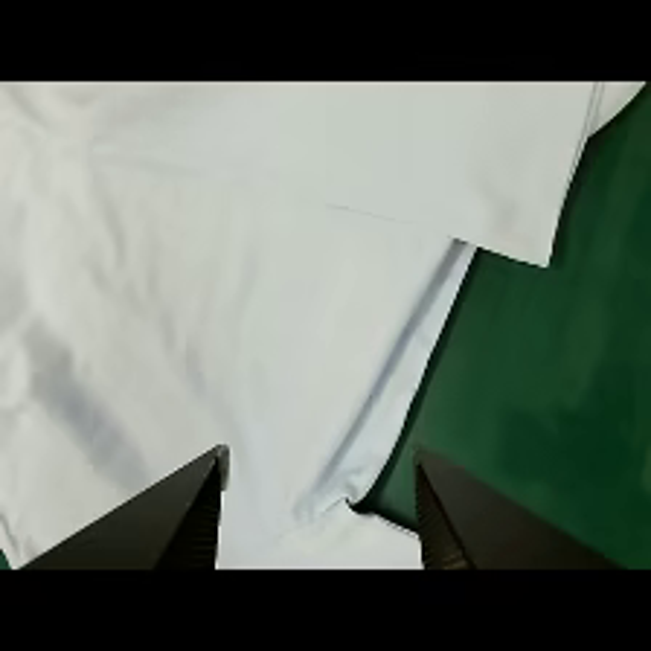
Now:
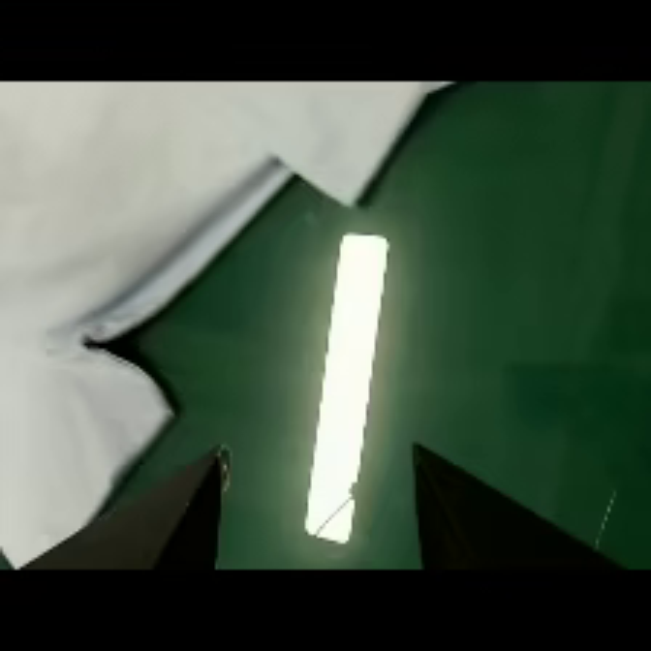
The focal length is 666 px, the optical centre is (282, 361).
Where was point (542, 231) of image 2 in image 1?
[553, 392]
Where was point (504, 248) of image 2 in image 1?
[518, 403]
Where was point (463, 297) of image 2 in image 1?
[477, 443]
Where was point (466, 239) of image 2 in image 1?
[483, 390]
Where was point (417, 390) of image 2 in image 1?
hidden
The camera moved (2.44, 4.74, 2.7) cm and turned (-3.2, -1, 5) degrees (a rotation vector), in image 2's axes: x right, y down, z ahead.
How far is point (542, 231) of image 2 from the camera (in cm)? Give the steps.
In image 1: (553, 392)
Lens distortion: small
With the camera's turn undone = (553, 392) rotated by (3.2, 1, -5) degrees = (567, 331)
Parallax in y = 331 - 231 = 100 px
Pixels from centre = 331 - 361 = -30 px
Depth = (focal length * move down - pixels from centre * move ahead) / parallax = (666 * 4.74 - (-30) * 2.7) / 100 = (3156.84 - (-81)) / 100 = 3237.84 / 100 = 32.4 cm
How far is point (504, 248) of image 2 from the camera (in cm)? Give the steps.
In image 1: (518, 403)
Lens distortion: small
With the camera's turn undone = (518, 403) rotated by (3.2, 1, -5) degrees = (532, 345)
Parallax in y = 345 - 248 = 97 px
Pixels from centre = 345 - 361 = -16 px
Depth = (focal length * move down - pixels from centre * move ahead) / parallax = (666 * 4.74 - (-16) * 2.7) / 97 = (3156.84 - (-43.2)) / 97 = 3200.04 / 97 = 33.0 cm
